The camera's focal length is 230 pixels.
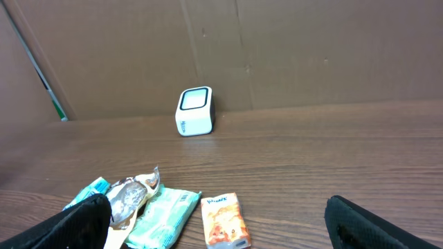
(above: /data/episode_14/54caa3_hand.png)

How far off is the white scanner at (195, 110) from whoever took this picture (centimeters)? Around 54.9 cm
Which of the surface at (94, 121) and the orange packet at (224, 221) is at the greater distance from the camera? The surface at (94, 121)
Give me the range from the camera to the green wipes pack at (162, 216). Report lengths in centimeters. Around 31.1 cm
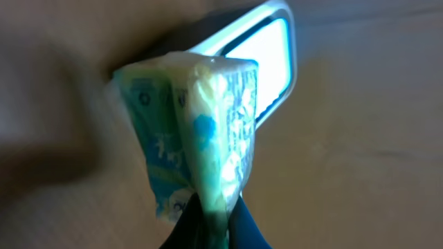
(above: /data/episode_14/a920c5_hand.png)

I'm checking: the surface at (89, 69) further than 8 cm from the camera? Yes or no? Yes
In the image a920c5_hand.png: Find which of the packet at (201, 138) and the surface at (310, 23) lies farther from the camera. The surface at (310, 23)
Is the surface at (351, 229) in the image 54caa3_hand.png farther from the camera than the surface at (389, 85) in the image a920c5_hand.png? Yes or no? No
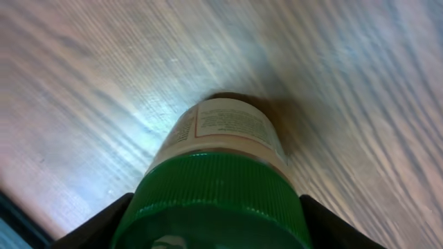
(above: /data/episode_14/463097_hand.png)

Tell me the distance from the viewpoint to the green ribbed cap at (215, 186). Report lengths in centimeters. Around 6.4 cm
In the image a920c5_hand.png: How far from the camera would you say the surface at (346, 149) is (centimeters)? Around 24.7 cm
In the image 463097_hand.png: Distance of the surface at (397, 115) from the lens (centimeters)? Around 11.9 cm
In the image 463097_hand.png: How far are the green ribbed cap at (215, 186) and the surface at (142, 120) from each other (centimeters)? Around 11.4 cm
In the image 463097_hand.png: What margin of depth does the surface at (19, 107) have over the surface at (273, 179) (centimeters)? Around 11.6 cm
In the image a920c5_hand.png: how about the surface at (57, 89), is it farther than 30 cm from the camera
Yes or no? No
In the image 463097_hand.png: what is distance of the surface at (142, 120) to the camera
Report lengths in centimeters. Around 16.2 cm
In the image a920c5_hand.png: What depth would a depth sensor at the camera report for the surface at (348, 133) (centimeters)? Around 23.7 cm
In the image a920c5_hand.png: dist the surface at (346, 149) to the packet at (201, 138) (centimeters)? Around 23.3 cm
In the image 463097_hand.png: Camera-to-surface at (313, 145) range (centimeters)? Around 13.6 cm
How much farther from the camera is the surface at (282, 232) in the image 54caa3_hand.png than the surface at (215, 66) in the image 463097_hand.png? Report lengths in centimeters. 14.4 cm
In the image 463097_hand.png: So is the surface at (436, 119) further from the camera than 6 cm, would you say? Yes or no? Yes
